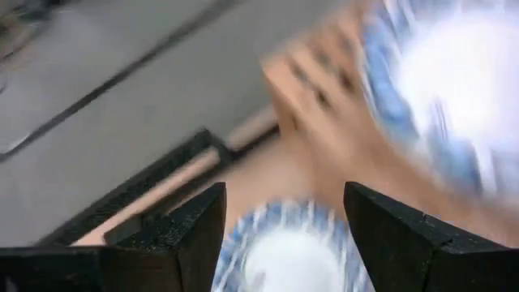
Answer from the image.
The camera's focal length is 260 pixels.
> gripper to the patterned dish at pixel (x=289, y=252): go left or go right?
right
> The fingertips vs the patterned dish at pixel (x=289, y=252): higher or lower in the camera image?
higher
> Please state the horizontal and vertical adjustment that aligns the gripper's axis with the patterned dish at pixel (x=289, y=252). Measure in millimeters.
25 to the right / 192 down
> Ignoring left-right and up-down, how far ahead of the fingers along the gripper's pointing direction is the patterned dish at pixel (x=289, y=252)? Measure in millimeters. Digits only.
182
